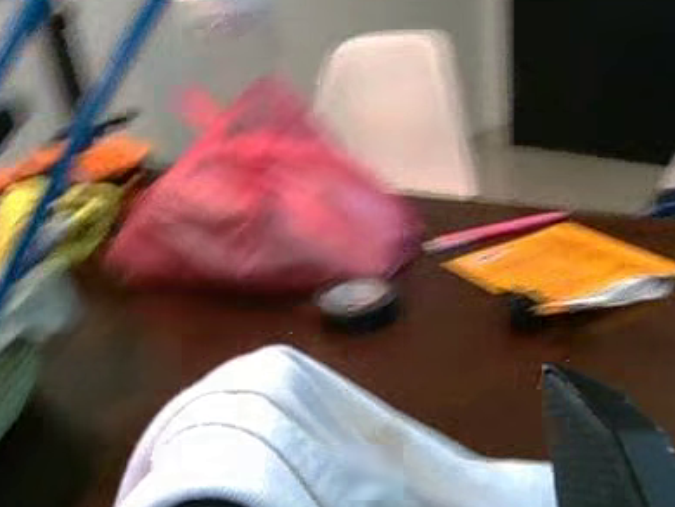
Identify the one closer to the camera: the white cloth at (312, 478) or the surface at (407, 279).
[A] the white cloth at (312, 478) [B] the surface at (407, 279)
[A]
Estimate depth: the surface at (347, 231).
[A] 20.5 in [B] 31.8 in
[A]
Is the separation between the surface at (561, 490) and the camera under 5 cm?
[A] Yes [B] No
[B]
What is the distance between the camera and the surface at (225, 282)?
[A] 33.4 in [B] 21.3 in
[B]
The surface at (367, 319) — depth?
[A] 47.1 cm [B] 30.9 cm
[A]
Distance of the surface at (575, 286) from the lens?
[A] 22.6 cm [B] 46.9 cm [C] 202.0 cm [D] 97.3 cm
[B]
